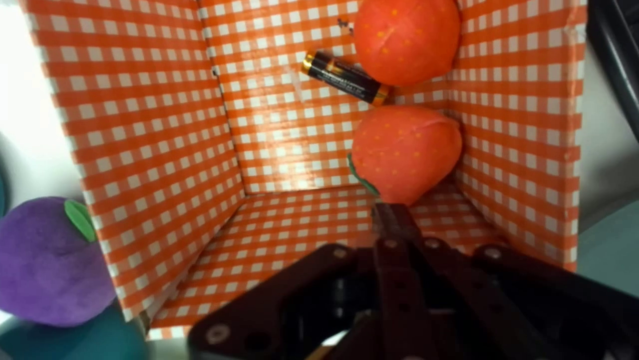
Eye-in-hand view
The camera defines the axes x forward, y left, z up. What's the position of the cylindrical black-and-gold battery relative to it in inches?
(8.0, -0.1, 2.5)
Camera-frame coordinates of the toy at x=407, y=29 (x forward, y left, z up), in inches?
(6.6, -1.5, 2.7)
